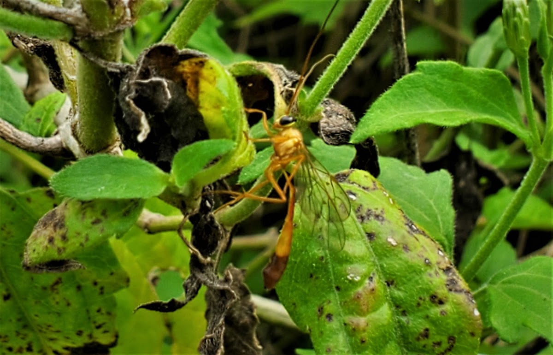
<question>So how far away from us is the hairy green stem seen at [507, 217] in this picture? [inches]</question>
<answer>Looks like 6.5 inches.</answer>
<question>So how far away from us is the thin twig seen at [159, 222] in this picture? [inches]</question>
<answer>Looks like 7.0 inches.</answer>
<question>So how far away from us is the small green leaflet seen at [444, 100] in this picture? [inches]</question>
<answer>Looks like 6.1 inches.</answer>
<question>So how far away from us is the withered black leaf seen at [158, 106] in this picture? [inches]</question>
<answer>Looks like 5.3 inches.</answer>
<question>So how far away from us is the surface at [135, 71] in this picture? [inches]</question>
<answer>Looks like 5.3 inches.</answer>
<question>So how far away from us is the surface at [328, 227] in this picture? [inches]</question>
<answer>Looks like 6.0 inches.</answer>
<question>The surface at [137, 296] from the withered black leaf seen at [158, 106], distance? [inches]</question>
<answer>Best guess: 2.4 inches.</answer>
